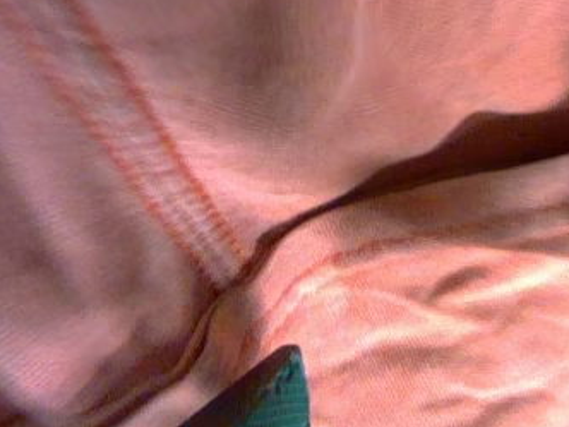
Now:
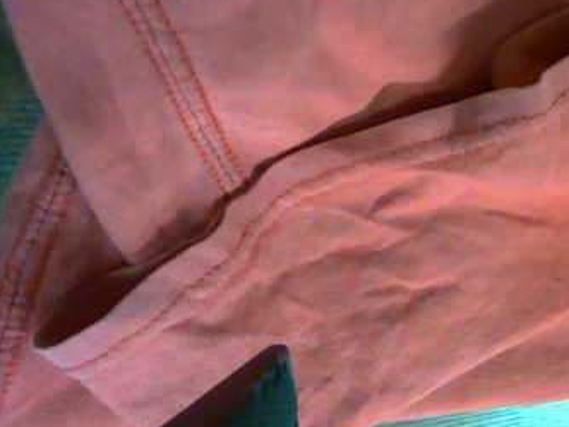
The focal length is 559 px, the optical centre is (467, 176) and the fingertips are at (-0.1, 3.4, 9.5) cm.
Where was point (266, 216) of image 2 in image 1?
[277, 312]
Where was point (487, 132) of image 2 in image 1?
out of view
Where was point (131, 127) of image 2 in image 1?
[37, 215]
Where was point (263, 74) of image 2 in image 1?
[279, 116]
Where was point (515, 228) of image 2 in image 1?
out of view
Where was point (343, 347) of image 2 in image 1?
out of view
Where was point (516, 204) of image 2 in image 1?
out of view
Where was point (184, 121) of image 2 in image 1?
[138, 190]
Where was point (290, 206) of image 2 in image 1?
[313, 291]
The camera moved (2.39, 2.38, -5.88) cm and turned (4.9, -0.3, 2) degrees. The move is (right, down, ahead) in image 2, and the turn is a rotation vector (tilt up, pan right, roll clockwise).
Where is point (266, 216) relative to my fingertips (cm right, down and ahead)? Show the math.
In image 1: (277, 312)
Lens distortion: small
Without the rotation = (277, 312) rotated by (-4.9, 0.3, -2) degrees = (281, 370)
Parallax in y = 370 - 216 = 154 px
Pixels from centre = 370 - 176 = 194 px
Depth = (focal length * move down - pixels from centre * move ahead) / parallax = (559 * 2.38 - 194 * (-5.88)) / 154 = (1330.42 - (-1140.72)) / 154 = 2471.14 / 154 = 16.0 cm
Right of the camera = (x - centre x) * depth / focal length = (266 - 467) * 16.0 / 559 = -5.8 cm
Down from the camera = (y - centre y) * depth / focal length = (216 - 176) * 16.0 / 559 = 1.1 cm
Offset = (right, down, depth) - fingertips = (-5.8, 1.1, 16.0) - (-0.1, 3.4, 9.5) = (-5.7, -2.3, 6.5) cm
Between the fingers? no
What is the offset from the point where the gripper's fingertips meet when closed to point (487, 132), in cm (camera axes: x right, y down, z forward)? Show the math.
In image 1: out of view, so can't triangulate
Depth by eye ≈ 15.2 cm
Right of the camera = (x - centre x) * depth / focal length = (487 - 467) * 15.2 / 559 = 0.5 cm
Down from the camera = (y - centre y) * depth / focal length = (132 - 176) * 15.2 / 559 = -1.2 cm
Offset = (right, down, depth) - fingertips = (0.5, -1.2, 15.2) - (-0.1, 3.4, 9.5) = (0.6, -4.6, 5.7) cm
Between the fingers? no
